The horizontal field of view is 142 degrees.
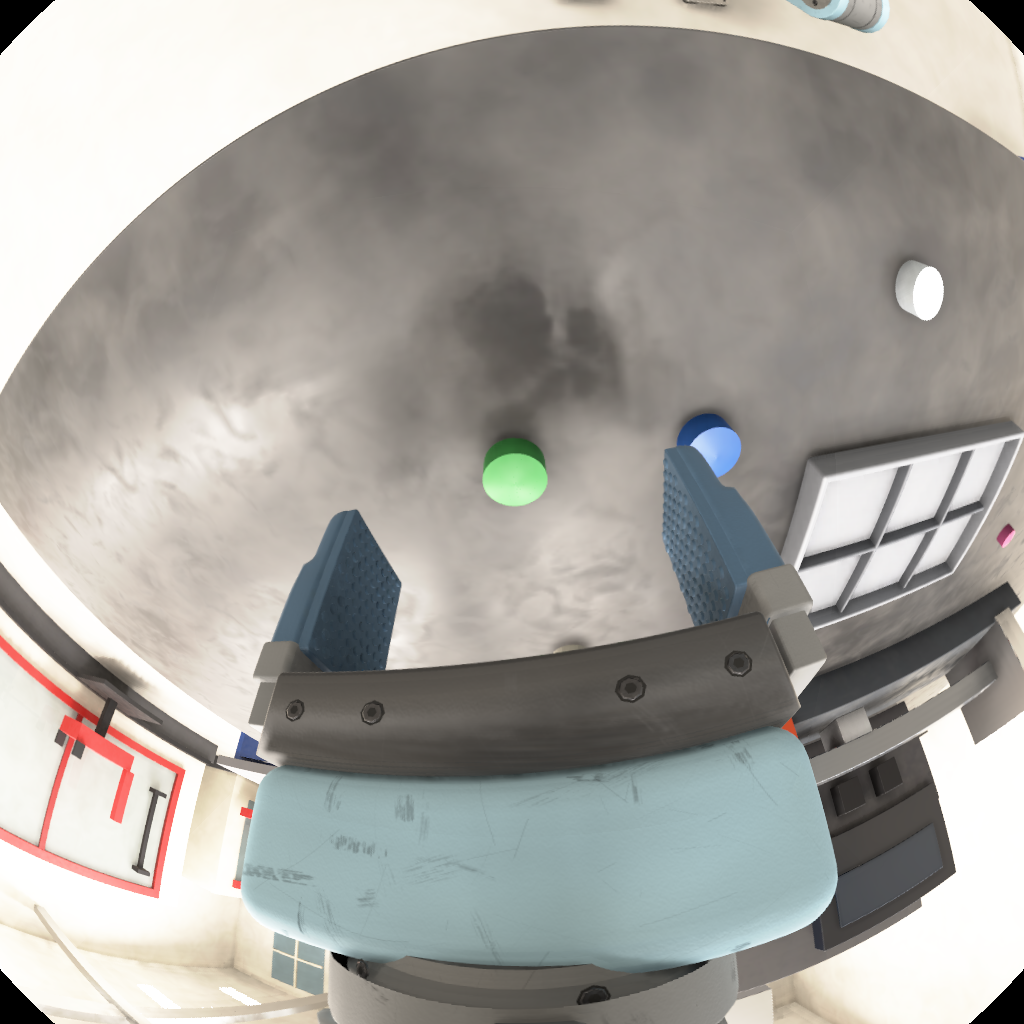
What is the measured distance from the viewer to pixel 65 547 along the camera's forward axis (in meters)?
0.211

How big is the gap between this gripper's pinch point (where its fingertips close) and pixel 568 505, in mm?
64

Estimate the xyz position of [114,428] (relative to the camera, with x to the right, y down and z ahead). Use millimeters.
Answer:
(-218, -46, 149)

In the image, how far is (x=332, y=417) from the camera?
0.516 feet

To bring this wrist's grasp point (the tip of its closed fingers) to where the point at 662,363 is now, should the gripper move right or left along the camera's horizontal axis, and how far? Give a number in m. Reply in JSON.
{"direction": "right", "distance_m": 0.056}

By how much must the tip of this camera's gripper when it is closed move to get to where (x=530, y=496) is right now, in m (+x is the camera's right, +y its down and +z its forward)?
(0.006, -0.010, 0.039)

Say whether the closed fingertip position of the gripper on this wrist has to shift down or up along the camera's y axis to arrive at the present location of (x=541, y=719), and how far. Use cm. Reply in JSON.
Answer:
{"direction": "down", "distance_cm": 2.7}

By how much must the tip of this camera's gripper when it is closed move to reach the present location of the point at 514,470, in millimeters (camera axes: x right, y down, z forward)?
(-1, -20, 29)

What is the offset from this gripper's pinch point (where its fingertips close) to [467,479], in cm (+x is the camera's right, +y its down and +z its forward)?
(-2.1, -1.8, 4.9)

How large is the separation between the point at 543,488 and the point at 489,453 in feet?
0.086

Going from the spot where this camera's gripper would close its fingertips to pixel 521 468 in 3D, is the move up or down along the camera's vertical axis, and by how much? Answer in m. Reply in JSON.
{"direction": "up", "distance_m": 0.021}

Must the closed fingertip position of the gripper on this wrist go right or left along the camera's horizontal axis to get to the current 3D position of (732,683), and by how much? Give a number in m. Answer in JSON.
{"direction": "right", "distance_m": 0.032}

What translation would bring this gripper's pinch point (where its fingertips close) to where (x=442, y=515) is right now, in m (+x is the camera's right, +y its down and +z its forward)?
(-0.034, -0.002, 0.062)

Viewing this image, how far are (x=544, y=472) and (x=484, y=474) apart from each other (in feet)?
0.078

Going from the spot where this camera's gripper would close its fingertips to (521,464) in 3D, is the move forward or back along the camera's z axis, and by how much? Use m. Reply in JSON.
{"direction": "forward", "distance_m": 0.028}

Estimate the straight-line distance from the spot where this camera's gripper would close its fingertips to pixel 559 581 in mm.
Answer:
104

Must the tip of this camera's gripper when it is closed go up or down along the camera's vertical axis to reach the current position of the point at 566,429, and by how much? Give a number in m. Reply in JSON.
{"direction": "up", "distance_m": 0.037}

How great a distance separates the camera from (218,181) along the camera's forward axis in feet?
0.288

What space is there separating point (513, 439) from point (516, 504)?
27 millimetres

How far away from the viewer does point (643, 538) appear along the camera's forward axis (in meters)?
0.206
